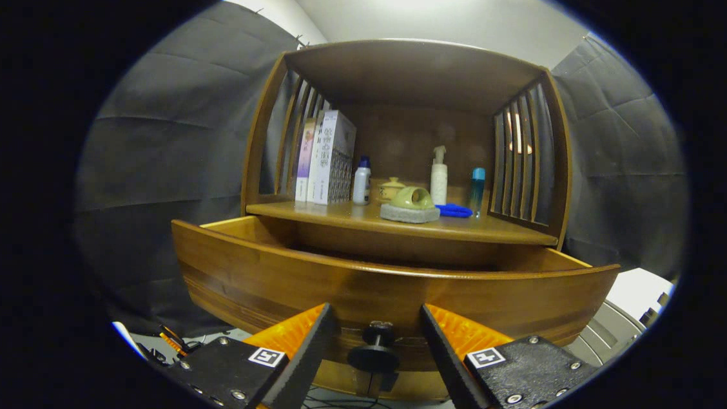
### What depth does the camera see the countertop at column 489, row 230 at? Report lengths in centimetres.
27.6

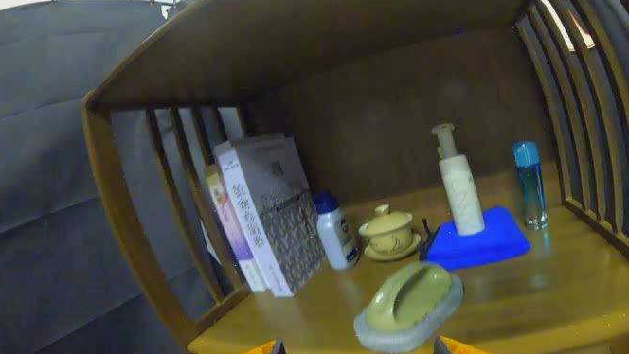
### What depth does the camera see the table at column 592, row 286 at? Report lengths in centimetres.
18.4

